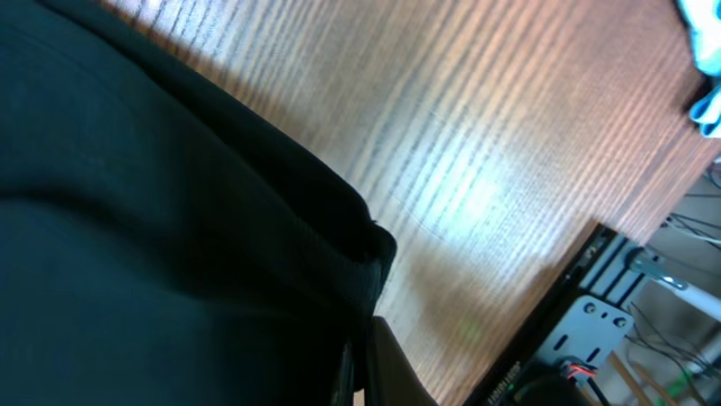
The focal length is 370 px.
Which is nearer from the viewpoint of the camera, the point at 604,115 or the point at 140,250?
the point at 140,250

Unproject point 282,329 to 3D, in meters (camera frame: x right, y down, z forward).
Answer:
(-0.041, 0.070, 0.199)

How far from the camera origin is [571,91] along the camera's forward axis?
245 millimetres

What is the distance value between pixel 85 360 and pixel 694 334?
1645 millimetres

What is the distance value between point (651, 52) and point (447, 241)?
18.8cm

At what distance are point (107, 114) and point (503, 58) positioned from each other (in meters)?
0.221

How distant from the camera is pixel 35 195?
0.582 ft

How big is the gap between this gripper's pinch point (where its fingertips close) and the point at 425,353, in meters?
0.235

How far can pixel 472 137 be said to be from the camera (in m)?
0.243

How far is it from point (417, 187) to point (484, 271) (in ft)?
0.311

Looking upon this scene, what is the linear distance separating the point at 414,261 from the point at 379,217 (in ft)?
0.152

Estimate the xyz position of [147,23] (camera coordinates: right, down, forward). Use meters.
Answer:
(-0.107, -0.091, 0.184)

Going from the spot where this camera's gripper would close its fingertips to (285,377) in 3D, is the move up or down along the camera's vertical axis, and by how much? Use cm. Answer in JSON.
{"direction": "down", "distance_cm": 6.4}

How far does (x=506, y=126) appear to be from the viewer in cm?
24.5

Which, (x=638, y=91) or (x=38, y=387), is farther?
(x=638, y=91)

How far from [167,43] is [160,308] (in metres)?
0.139

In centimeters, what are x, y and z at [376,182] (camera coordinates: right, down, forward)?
(1.3, -1.3, 24.0)

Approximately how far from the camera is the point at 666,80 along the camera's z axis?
0.256m

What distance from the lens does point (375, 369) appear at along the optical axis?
65mm

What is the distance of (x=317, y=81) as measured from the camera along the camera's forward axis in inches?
8.29

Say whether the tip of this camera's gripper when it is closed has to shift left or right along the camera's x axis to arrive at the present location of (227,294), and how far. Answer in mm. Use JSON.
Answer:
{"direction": "left", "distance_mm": 69}

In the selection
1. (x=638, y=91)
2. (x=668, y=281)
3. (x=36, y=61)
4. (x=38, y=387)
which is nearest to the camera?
(x=36, y=61)

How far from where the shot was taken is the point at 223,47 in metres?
0.195

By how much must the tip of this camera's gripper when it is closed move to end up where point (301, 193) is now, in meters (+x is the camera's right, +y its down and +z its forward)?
(-0.028, -0.039, 0.093)

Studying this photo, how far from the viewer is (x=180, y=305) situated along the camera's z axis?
0.632 ft

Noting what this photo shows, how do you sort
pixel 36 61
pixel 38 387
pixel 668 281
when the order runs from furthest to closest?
pixel 668 281 → pixel 38 387 → pixel 36 61

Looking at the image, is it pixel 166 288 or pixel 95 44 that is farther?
pixel 166 288
